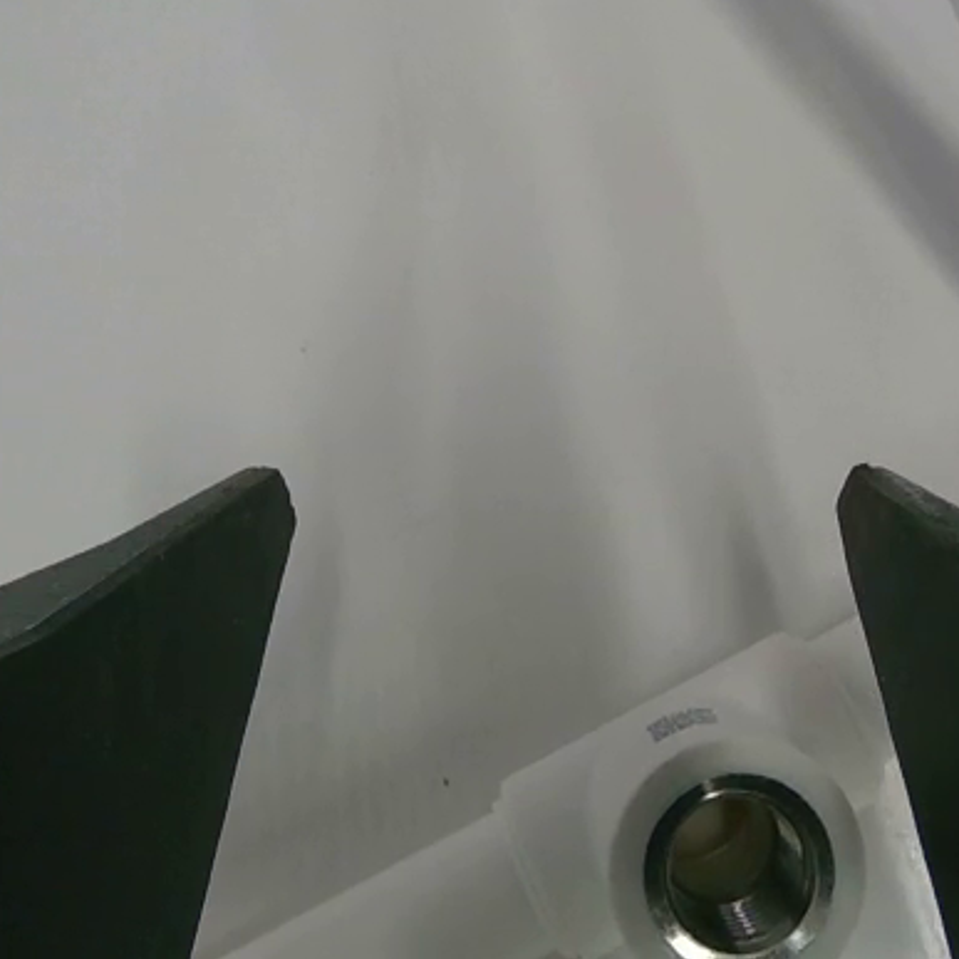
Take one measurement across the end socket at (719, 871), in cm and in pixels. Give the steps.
True size ~ 2.8 cm
Opposite edges: (643, 871), (833, 871)
Apparent size = 833 - 643 = 190 px
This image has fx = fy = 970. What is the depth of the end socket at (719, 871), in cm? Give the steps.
Distance = focal length * true size / apparent size = 970 * 2.8 / 190 = 14.3 cm
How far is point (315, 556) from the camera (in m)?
0.225
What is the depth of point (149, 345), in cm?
25.7
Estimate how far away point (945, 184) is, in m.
0.251
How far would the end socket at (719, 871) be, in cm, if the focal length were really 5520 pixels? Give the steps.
Distance = focal length * true size / apparent size = 5520 * 2.8 / 190 = 81.3 cm
